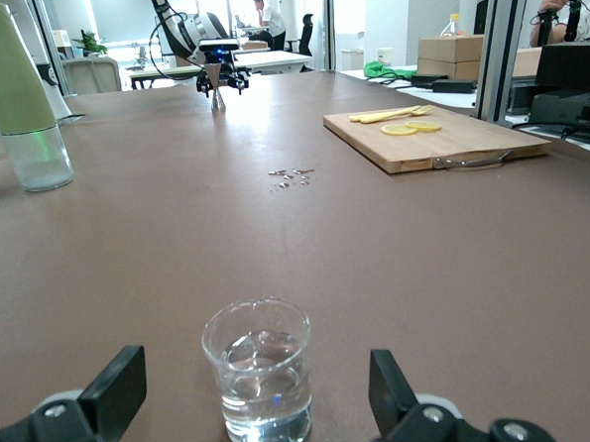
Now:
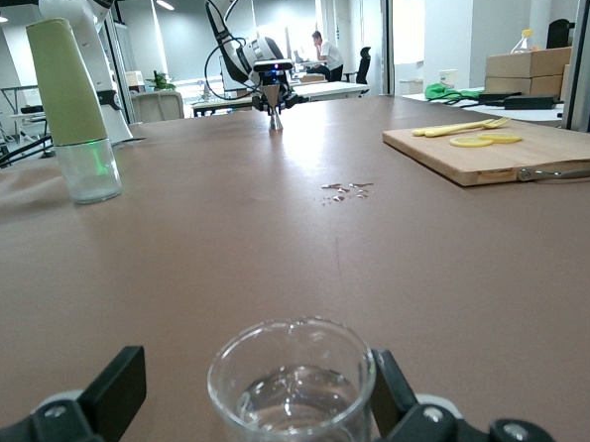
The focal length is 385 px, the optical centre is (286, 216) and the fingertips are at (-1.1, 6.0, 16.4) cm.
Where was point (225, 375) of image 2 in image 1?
[213, 339]
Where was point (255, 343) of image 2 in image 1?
[230, 317]
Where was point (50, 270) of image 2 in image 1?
[20, 261]
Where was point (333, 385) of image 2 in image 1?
[284, 342]
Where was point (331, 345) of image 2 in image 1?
[283, 316]
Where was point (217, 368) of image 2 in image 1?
[207, 335]
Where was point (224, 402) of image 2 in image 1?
[214, 356]
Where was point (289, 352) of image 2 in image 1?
[253, 321]
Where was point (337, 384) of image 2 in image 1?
[287, 341]
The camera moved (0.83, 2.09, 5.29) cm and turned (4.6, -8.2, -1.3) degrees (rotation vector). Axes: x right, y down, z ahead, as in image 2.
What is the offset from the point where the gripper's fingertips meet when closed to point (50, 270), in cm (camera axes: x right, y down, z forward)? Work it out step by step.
Same point in image 1: (20, 261)
Lens distortion: small
Corrected for the turn = (20, 261) rotated by (-4.6, 8.2, 1.3) degrees = (91, 283)
Disparity in x = 91 - 50 = 41 px
Pixels from centre = 91 - 286 = -195 px
Depth = (focal length · move right - pixels from centre · move ahead) / disparity = (385 · 0.83 - (-195) · 5.29) / 41 = (319.55 - (-1031.55)) / 41 = 1351.1 / 41 = 33.0 cm
Right of the camera ≈ -20.5 cm
Down from the camera ≈ 4.6 cm
Offset = (right, down, depth) - fingertips = (-20.5, 4.6, 33.0) - (-1.1, 6.0, 16.4) = (-19.4, -1.4, 16.6) cm
Between the fingers? no
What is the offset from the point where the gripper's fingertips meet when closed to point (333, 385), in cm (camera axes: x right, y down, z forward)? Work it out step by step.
Same point in image 1: (284, 342)
Lens distortion: small
Corrected for the turn = (284, 342) rotated by (-4.6, 8.2, 1.3) degrees = (337, 379)
Disparity in y = 379 - 385 = -6 px, too small to triangulate
Depth by eye ≈ 17.3 cm
Right of the camera = (x - centre x) · depth / focal length = (333 - 286) · 17.3 / 385 = 2.1 cm
Down from the camera = (y - centre y) · depth / focal length = (385 - 216) · 17.3 / 385 = 7.6 cm
Offset = (right, down, depth) - fingertips = (2.1, 7.6, 17.3) - (-1.1, 6.0, 16.4) = (3.2, 1.6, 0.9) cm
Between the fingers? maybe
